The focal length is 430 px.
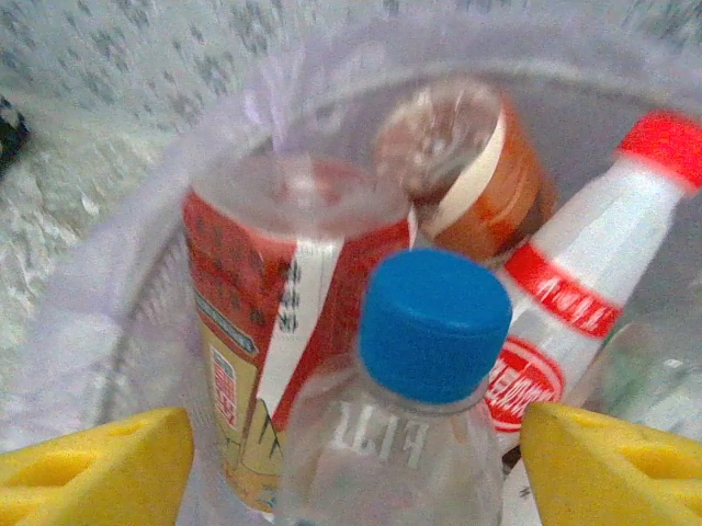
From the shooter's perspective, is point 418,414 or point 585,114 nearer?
point 418,414

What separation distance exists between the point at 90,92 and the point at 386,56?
1.640 feet

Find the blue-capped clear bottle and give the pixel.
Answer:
(433, 329)

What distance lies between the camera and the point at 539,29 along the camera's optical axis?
163 mm

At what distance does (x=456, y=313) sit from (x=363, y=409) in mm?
28

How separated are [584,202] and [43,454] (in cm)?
18.2

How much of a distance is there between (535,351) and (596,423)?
0.083 m

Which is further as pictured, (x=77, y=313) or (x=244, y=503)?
(x=244, y=503)

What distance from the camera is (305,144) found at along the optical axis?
16.8 centimetres

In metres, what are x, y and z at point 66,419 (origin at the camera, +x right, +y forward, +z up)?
(-0.081, 0.121, -0.044)

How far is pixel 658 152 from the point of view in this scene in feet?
0.500

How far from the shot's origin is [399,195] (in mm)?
147

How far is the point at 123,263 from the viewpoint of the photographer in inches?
5.34

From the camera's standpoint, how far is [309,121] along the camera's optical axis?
166 mm

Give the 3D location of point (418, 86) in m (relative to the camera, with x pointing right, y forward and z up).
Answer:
(0.026, 0.171, 0.071)

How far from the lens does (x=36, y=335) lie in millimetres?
130

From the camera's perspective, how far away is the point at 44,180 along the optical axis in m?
0.493

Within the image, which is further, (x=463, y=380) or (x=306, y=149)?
(x=306, y=149)
